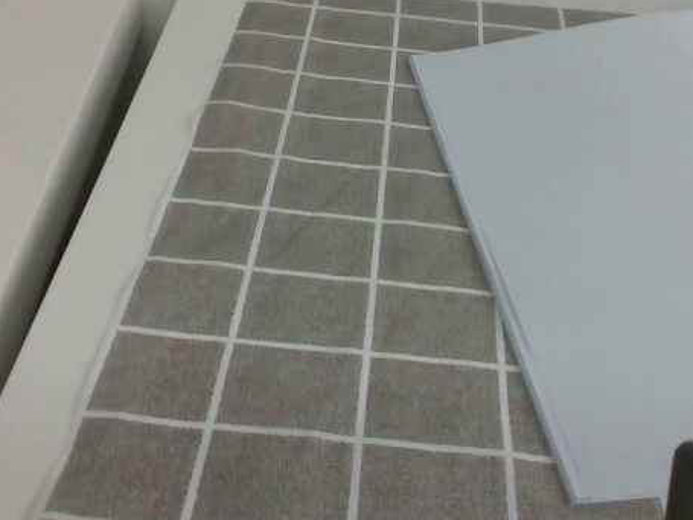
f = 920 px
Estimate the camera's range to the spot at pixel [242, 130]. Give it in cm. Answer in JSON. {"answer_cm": 43.4}
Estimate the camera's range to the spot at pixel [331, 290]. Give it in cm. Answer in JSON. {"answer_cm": 35.1}
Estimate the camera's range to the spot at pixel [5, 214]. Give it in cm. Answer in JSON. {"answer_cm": 37.5}
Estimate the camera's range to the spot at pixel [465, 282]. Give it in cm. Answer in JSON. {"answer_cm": 35.9}
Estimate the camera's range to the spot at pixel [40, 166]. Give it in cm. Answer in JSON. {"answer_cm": 40.1}
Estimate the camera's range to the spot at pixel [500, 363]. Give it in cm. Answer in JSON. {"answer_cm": 32.6}
